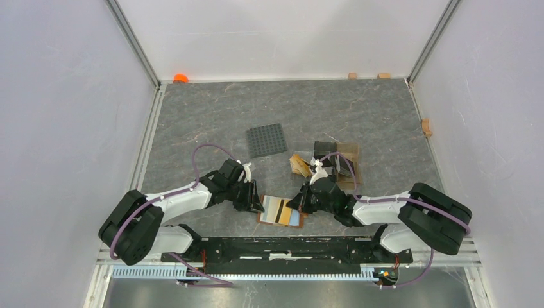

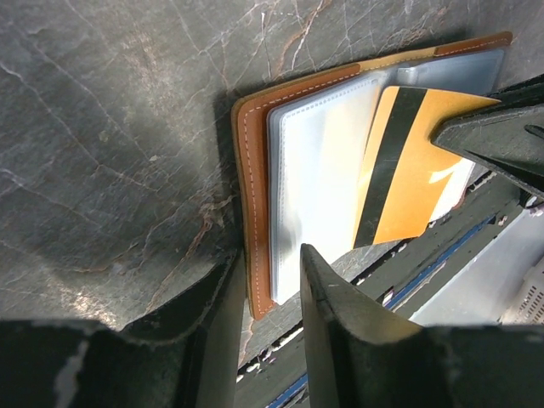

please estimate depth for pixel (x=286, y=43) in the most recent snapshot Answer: About 11.6 cm.
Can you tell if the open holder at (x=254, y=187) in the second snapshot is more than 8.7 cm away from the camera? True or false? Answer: true
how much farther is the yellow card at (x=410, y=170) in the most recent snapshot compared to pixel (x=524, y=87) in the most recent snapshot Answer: 3.0 cm.
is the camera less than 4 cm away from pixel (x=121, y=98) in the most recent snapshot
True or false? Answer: false
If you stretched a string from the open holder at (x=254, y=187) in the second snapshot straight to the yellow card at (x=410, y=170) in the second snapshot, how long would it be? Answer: They're about 9.1 cm apart.
